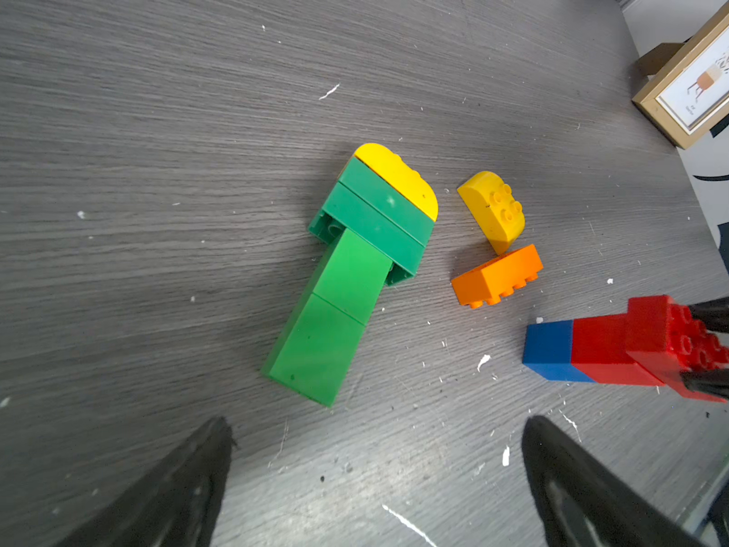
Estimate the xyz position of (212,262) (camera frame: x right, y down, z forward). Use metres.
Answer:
(-0.077, -0.005, 0.158)

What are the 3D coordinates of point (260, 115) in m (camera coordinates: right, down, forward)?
(-0.064, -0.091, 0.187)

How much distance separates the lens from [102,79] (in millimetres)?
154

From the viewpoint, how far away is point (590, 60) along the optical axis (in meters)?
0.44

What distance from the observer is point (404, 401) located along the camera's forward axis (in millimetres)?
186

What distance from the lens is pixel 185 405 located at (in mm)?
140

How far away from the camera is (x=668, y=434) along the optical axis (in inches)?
11.93

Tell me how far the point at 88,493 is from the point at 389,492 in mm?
133

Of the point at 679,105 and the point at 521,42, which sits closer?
the point at 521,42

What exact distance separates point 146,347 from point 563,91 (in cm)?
49.2

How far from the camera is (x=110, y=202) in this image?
0.14m

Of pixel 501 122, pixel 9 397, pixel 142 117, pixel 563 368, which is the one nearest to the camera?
pixel 9 397

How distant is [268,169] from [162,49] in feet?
0.27

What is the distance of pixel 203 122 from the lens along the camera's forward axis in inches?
6.76

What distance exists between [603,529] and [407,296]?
0.14m

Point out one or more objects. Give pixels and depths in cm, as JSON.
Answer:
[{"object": "loose yellow rounded brick", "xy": [492, 210], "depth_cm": 23.2}, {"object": "orange brick", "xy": [497, 276], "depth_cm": 20.0}]

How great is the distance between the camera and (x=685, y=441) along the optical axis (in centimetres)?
31.4

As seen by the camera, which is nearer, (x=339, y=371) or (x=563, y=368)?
(x=339, y=371)
